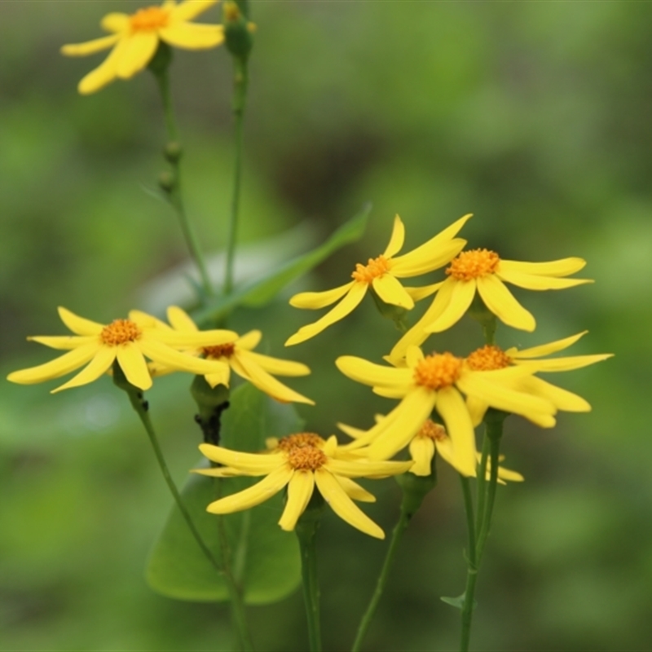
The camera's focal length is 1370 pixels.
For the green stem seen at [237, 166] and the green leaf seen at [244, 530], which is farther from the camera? The green stem
